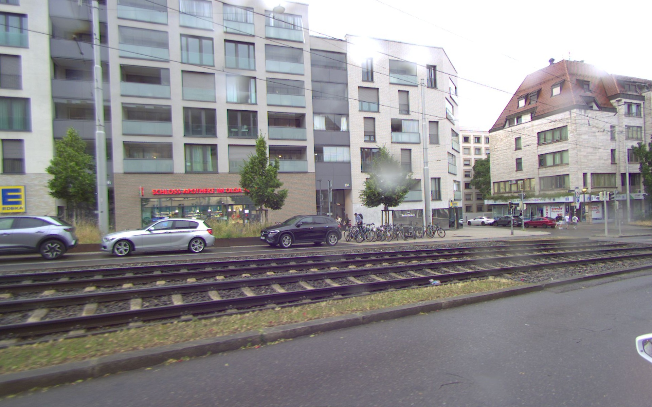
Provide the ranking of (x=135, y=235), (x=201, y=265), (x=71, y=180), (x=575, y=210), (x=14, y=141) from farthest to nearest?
(x=575, y=210)
(x=14, y=141)
(x=71, y=180)
(x=135, y=235)
(x=201, y=265)

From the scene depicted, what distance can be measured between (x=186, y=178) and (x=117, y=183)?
4867 mm

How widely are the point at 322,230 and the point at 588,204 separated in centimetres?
4404

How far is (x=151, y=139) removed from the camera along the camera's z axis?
1030 inches

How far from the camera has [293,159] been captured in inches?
1183

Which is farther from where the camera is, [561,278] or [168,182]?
[168,182]

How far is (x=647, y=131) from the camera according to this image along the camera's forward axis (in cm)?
4742

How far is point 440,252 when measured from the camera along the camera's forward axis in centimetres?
1235

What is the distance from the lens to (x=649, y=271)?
8424 mm

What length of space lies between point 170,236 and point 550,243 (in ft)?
62.6

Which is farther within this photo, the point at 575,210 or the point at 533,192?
the point at 533,192

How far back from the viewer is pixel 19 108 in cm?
2377

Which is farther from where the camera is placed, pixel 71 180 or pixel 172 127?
pixel 172 127

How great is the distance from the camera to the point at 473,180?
7784cm

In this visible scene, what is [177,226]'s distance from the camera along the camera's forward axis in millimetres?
13996

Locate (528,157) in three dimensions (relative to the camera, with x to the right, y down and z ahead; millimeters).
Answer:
(29856, -6933, 49789)

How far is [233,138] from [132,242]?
55.0 feet

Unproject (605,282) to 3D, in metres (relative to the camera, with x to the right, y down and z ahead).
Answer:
(5.81, 1.54, 7.01)

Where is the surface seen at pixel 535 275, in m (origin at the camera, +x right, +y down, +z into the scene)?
(4.57, 1.48, 7.40)

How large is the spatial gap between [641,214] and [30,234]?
58.8 m

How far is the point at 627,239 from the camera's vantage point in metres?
19.5

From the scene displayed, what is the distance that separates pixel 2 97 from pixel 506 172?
195 feet

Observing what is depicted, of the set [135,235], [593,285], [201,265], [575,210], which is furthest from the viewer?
[575,210]
